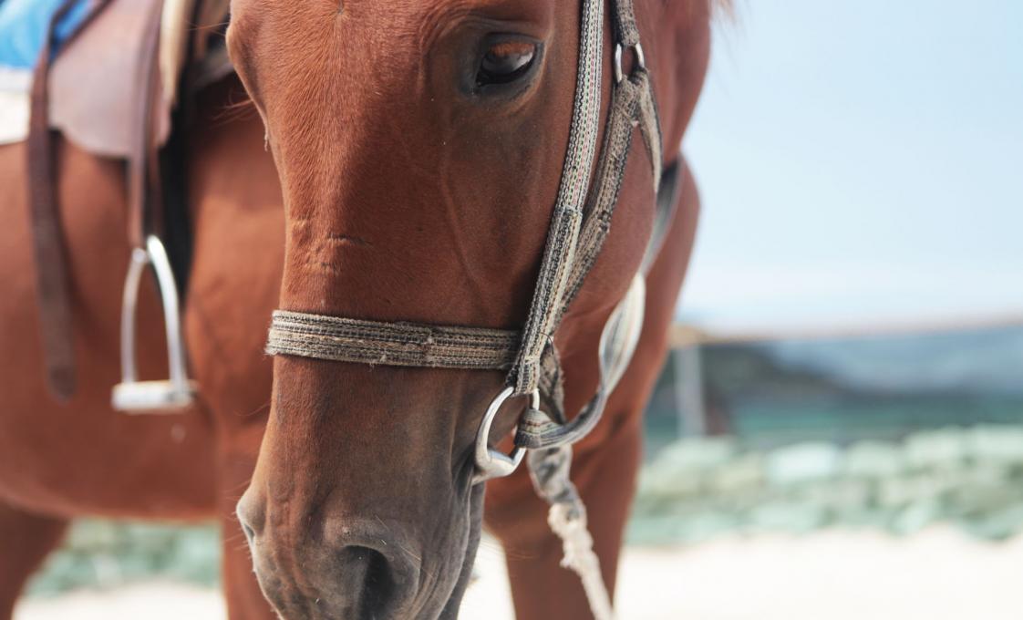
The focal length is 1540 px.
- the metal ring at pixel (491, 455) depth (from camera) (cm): 103.2
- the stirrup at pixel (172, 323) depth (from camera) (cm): 142.8
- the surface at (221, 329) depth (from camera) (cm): 138.2
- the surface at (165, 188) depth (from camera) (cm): 144.3
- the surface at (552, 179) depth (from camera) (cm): 102.6
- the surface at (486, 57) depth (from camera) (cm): 97.5
